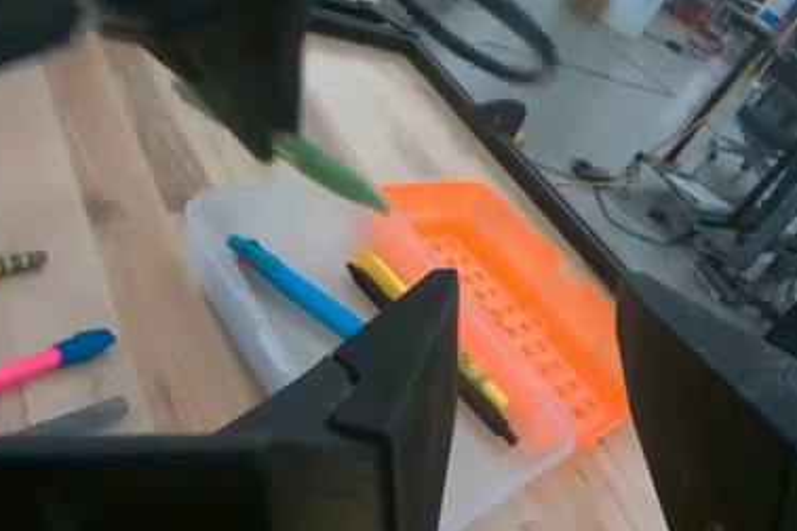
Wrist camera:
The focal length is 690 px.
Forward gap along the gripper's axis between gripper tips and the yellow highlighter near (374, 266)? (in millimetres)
287 millimetres from the fingertips.
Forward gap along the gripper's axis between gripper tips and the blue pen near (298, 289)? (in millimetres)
235 millimetres from the fingertips.
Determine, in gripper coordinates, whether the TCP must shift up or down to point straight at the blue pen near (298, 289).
In the tool frame, pointing straight at the blue pen near (298, 289) requires the gripper to move down.
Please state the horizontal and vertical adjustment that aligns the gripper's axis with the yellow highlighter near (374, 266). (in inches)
Move the gripper 2.9 inches left and 5.8 inches down.
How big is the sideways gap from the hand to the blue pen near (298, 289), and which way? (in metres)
Close to 0.108 metres left.
